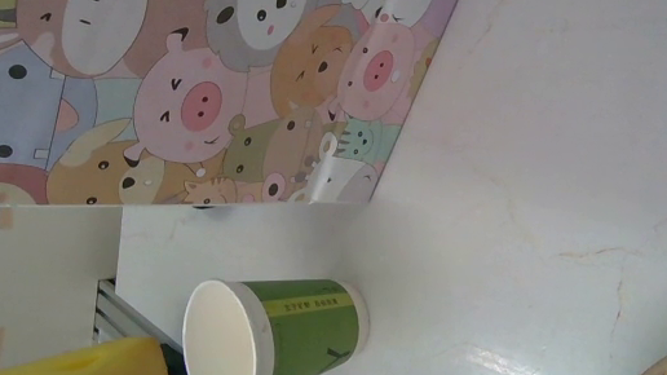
> If the lidless green cup were moved to the opposite side of the gripper, would it then be to the left of the gripper from the camera's view?
no
> Is the gripper's horizontal pixel coordinate larger or smaller than the lidless green cup's, when x is measured from the right edge of the camera image?
smaller
> Would the cartoon-printed paper gift bag at (220, 39) mostly fit inside a crop of the image's right half?
no
